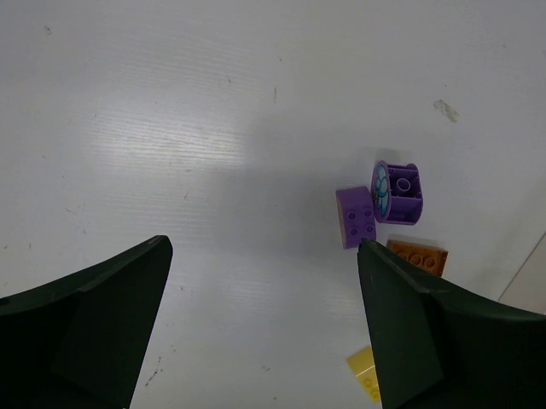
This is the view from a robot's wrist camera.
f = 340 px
Question: Would you say the brown-orange lego at (x=418, y=255) or the spot at pixel (x=405, y=333) is farther from the camera? Reply in plain English.
Answer: The farther one is the brown-orange lego at (x=418, y=255).

Question: How far from the camera would you say the spot at pixel (x=301, y=198) is? Measure in m. Reply in plain English.
Answer: 0.343 m, roughly.

Question: I need to know if the spot at pixel (x=467, y=164) is closer than 0.24 m to the camera. Yes or no?
Answer: no

Question: What's the straight distance from the spot at pixel (x=169, y=207) over to the spot at pixel (x=275, y=144)? Measure in m. Reply in plain English.
Answer: Close to 0.123 m.

Question: What's the depth of the spot at pixel (x=531, y=72) in this frame? Measure in m. Reply in plain English.
Answer: 0.336 m from the camera.

